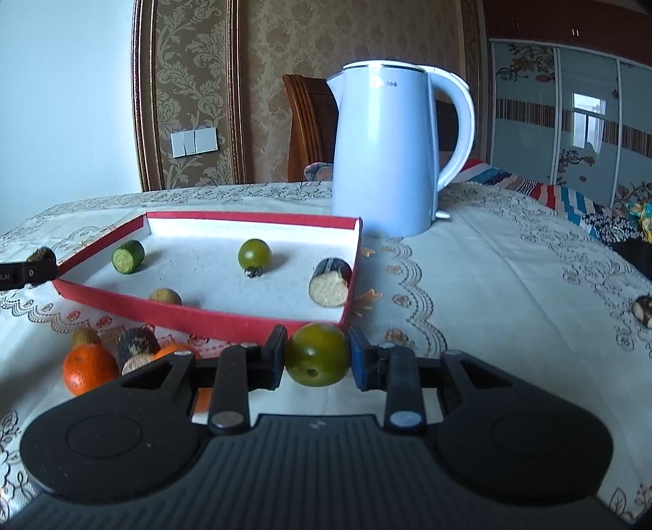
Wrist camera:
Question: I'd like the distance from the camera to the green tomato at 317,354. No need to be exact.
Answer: About 12 cm.

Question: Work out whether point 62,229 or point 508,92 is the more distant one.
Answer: I'd go with point 508,92.

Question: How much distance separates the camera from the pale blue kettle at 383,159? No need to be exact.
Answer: Somewhere near 37 cm.

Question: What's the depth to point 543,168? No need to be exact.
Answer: Approximately 254 cm.

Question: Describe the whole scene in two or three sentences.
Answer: A black gripper reaches over a table covered with a pale, floral-embroidered cloth, where a shallow white tray with a red rim holds several pieces of produce. More round fruit and vegetables lie on the cloth in front of the tray, and a pale blue kettle stands behind it. In the background are a wooden chair, patterned wallpaper and a wardrobe with glossy sliding panels.

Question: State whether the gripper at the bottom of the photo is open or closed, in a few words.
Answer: Partly open

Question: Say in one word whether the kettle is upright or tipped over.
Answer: Upright

